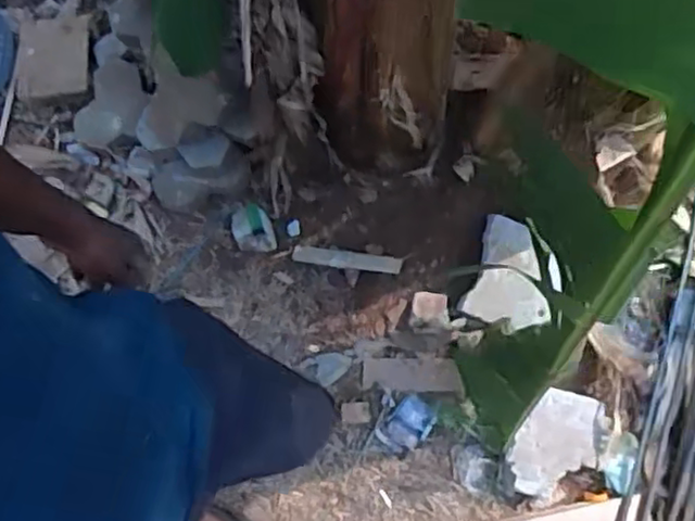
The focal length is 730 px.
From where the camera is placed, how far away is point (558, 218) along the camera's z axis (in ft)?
4.335

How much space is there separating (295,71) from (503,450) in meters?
0.741

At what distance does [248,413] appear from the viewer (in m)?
0.719

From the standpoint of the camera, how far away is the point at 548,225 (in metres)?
1.327

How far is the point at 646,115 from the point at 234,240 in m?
0.803

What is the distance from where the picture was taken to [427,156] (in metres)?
1.331

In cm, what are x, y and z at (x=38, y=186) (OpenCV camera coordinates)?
(-25.8, -6.2, 60.8)

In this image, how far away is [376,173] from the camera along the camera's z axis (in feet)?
4.457

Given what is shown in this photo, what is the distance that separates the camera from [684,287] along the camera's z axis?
1415 mm

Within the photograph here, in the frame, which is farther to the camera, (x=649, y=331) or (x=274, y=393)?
(x=649, y=331)

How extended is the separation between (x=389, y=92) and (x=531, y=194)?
1.300 feet

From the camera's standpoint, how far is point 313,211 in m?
1.459

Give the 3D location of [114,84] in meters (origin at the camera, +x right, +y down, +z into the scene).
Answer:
(-0.487, -0.369, 1.518)

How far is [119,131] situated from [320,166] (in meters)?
0.448

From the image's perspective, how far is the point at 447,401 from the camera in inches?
53.43

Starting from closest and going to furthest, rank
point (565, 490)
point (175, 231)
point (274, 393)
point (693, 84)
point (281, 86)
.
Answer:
point (693, 84), point (274, 393), point (281, 86), point (565, 490), point (175, 231)

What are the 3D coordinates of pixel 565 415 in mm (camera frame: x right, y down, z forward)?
(388, 276, 1294)

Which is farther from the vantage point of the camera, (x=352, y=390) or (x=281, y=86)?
(x=352, y=390)

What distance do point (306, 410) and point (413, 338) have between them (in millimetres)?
637

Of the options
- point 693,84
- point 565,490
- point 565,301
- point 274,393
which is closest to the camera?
point 693,84

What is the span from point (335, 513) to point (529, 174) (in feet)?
2.334

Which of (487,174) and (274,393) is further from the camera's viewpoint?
(487,174)

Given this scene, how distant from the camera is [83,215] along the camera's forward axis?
0.654 metres
